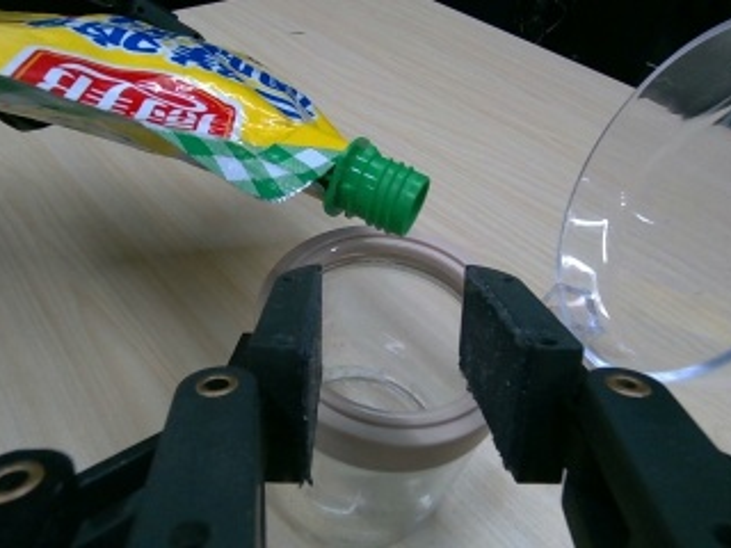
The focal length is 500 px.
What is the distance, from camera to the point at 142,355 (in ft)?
0.76

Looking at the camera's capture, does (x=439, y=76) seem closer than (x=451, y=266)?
No

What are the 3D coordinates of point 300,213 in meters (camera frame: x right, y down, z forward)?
(-0.041, -0.038, 0.314)

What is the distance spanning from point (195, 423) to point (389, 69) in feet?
1.52

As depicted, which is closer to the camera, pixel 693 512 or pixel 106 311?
pixel 693 512

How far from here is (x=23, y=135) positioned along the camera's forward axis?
1.098ft

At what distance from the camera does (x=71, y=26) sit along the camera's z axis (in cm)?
12.2

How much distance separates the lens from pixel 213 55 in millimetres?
135

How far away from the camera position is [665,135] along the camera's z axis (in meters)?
0.14

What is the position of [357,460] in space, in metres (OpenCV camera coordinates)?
(-0.002, 0.048, 0.127)

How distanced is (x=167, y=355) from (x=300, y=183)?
16.0 centimetres

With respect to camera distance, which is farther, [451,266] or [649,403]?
[451,266]

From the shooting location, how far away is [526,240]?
32.1 cm

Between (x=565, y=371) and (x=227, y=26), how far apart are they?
52.8 centimetres

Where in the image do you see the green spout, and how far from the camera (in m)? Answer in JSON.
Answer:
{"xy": [378, 186], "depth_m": 0.115}

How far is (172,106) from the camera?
113 millimetres

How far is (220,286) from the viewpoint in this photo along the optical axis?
10.45 inches

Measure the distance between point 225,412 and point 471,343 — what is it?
0.05 meters

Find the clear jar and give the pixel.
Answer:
[378,377]
